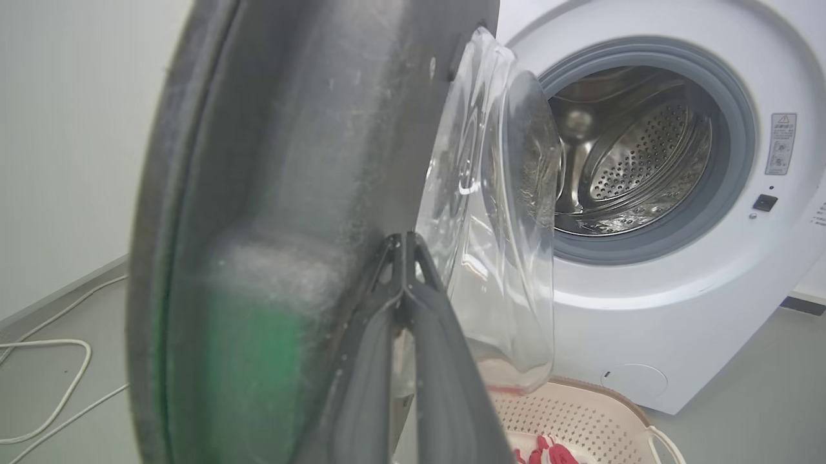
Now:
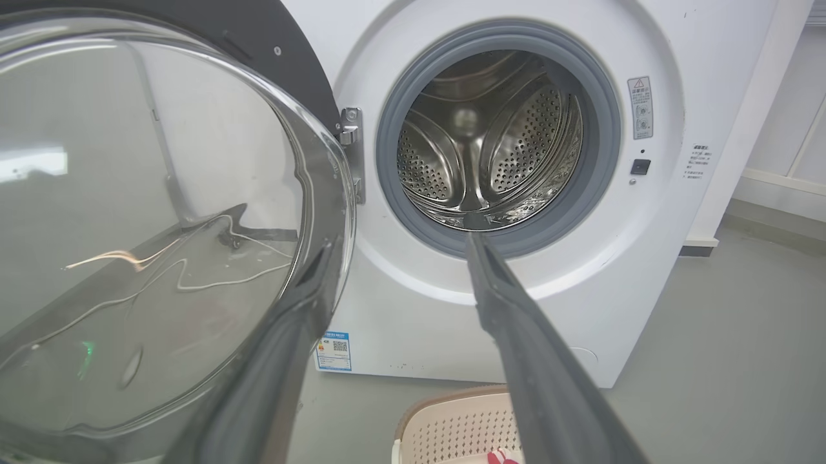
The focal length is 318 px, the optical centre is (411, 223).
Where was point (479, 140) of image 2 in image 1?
[588, 144]
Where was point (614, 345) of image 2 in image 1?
[687, 373]
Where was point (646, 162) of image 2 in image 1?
[773, 199]
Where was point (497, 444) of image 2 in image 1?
[548, 430]
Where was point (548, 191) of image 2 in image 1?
[653, 208]
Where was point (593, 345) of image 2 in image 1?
[665, 368]
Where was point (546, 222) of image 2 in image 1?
[647, 238]
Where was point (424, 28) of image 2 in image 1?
[573, 36]
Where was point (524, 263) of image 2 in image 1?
[615, 273]
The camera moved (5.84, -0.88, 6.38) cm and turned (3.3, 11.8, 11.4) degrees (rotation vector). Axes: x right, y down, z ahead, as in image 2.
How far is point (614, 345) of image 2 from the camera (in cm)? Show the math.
Same point in image 1: (687, 373)
Lens distortion: too large to triangulate
Depth ≈ 58.2 cm
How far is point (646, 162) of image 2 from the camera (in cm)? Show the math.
Same point in image 1: (773, 199)
Lens distortion: too large to triangulate
Depth ≈ 44.4 cm
